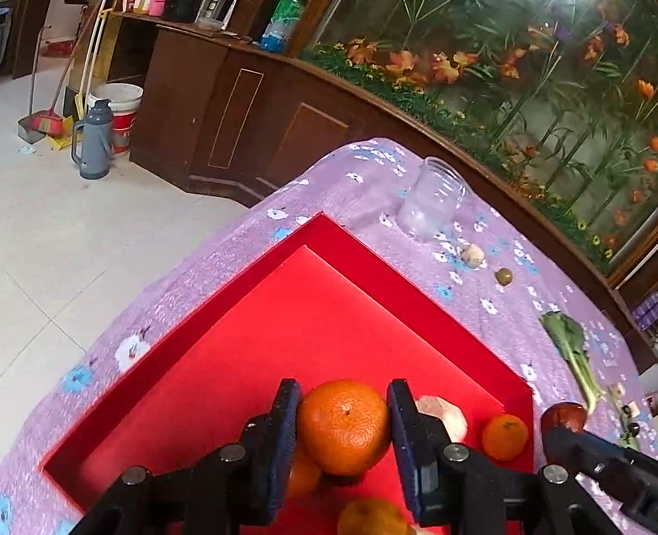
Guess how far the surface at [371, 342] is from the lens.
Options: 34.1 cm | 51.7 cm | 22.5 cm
22.5 cm
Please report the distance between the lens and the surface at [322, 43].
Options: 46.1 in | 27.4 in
46.1 in
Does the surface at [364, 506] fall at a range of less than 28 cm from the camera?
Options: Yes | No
Yes
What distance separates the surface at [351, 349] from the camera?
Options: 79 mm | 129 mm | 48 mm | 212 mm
212 mm
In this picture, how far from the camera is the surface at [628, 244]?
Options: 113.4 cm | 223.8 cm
113.4 cm
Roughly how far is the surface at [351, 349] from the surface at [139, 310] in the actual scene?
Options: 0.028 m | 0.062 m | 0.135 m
0.135 m
